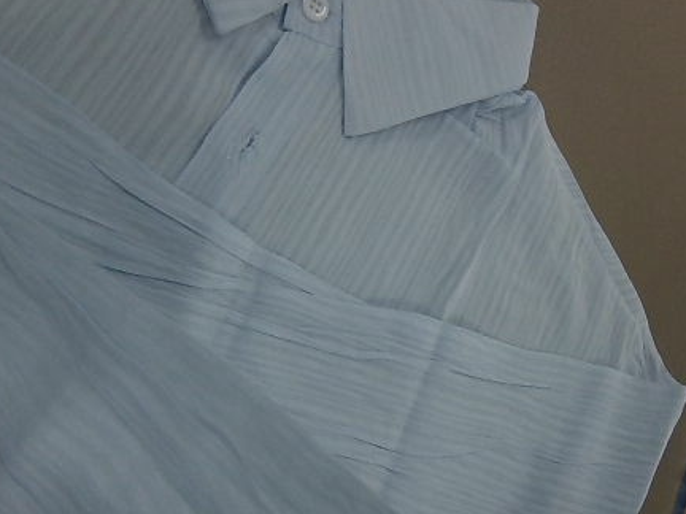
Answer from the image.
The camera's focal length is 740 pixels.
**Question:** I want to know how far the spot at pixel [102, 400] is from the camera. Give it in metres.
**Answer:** 0.221 m.

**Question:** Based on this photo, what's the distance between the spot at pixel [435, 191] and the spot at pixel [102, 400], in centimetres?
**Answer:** 17.6 cm.

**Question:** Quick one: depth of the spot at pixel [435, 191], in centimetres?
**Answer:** 33.5 cm.

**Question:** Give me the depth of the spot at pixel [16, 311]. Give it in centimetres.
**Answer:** 22.8 cm.

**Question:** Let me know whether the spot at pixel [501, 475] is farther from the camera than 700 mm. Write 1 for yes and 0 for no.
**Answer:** 0

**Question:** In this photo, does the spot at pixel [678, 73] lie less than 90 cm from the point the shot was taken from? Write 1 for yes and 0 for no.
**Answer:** 1

